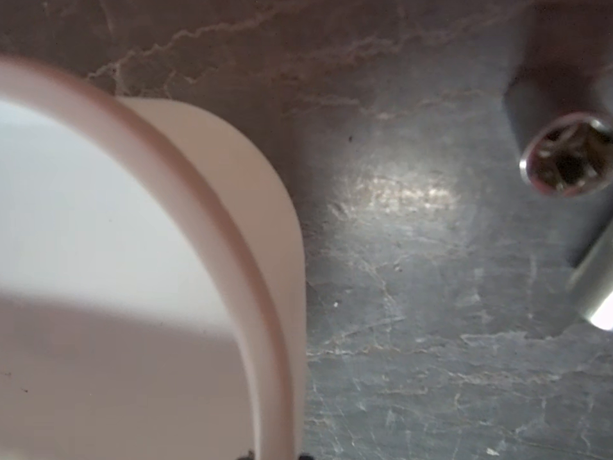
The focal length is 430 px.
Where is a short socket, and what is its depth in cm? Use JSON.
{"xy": [569, 138], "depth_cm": 8.4}
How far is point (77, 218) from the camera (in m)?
0.139
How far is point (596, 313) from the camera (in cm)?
11.4
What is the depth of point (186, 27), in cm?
11.1
